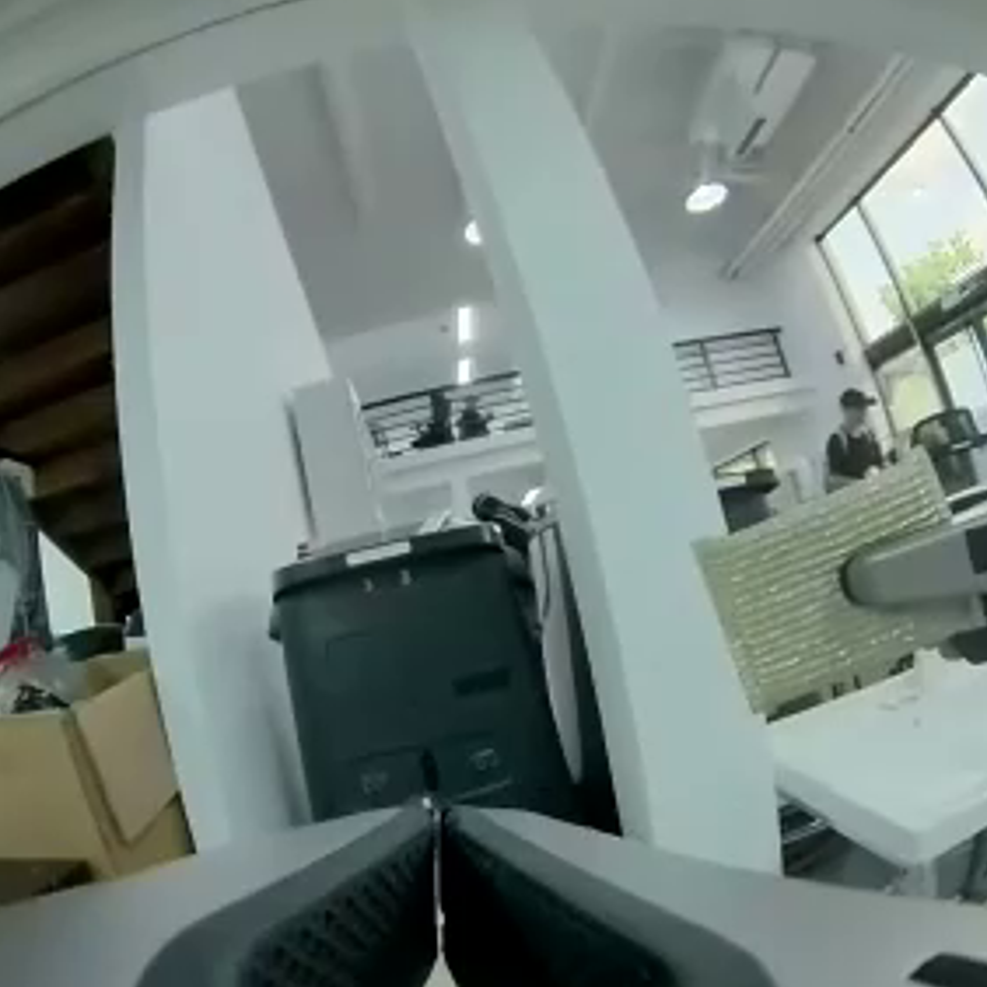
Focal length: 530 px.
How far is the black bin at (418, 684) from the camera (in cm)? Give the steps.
Physical span: about 55.4 cm
Edges: (295, 706), (540, 664)
Span in pixels = sqrt((540 - 295)^2 + (706 - 664)^2) = 249 px
Distance from the camera = focal length * physical span / span in pixels = 530 * 55.4 / 249 = 117.9 cm
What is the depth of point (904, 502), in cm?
20.4
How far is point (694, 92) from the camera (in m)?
3.849
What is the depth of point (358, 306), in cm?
563.3
